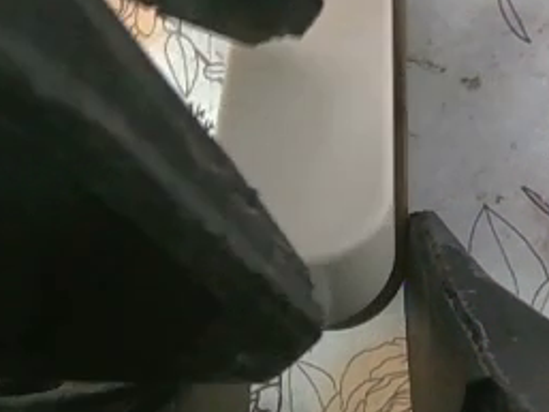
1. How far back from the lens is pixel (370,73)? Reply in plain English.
Close to 12.0 centimeters.
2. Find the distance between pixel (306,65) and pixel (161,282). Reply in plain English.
My estimate is 7.1 centimeters.
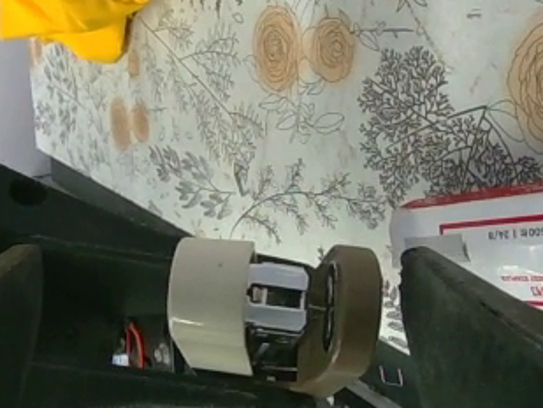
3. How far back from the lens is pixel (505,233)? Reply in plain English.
Close to 19.9 centimeters.
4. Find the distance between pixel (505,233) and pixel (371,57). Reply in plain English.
My estimate is 9.4 centimeters.
